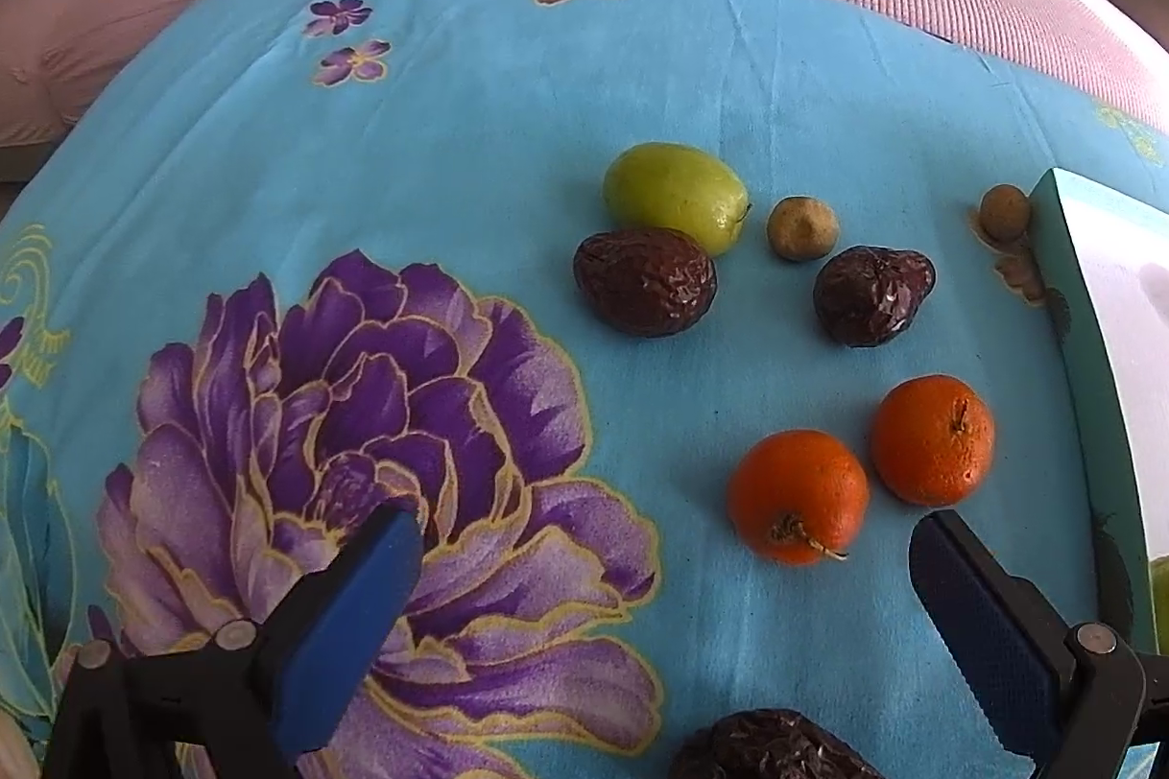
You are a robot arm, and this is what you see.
If the photo were rotated a quarter turn clockwise, would the small orange seen at (x=797, y=494) end up nearer the bottom or top?
bottom
With x increasing rightward, is the step dx from the small orange seen at (x=797, y=494) to the image centre positive?
no
